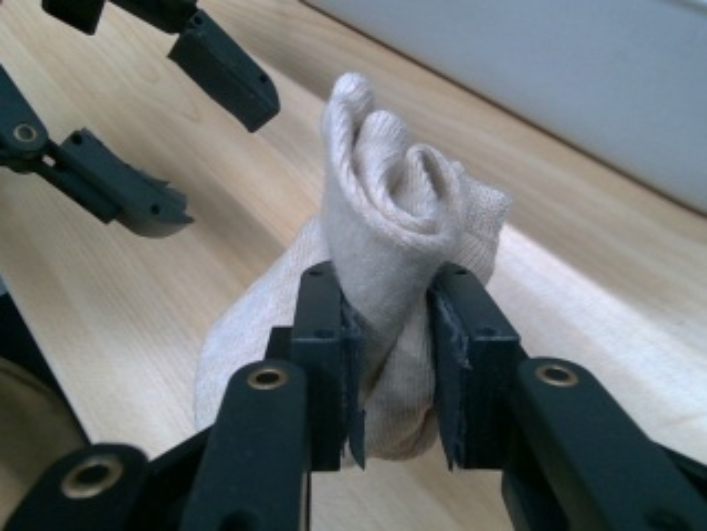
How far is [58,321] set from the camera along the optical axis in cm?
21.2

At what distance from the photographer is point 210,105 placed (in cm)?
25.8

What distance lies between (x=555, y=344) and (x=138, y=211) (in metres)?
0.143

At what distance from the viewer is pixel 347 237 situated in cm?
8.1

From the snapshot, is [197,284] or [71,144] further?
[197,284]

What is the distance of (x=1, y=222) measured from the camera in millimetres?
247

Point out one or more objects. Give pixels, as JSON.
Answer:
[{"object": "rolled beige sock", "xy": [396, 211]}]

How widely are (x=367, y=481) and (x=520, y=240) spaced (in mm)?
105

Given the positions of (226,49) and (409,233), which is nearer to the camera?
(409,233)

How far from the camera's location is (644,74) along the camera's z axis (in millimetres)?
149

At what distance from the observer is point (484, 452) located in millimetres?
74

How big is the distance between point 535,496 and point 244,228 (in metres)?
0.175

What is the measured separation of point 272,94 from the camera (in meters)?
0.169

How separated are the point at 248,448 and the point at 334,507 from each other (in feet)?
0.401

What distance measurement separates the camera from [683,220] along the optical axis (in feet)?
0.589

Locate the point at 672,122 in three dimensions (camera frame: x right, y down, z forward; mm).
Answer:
(102, -45, 154)

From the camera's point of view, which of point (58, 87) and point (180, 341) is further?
point (58, 87)

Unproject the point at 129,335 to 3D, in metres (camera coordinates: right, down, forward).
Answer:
(-0.096, 0.030, 0.202)
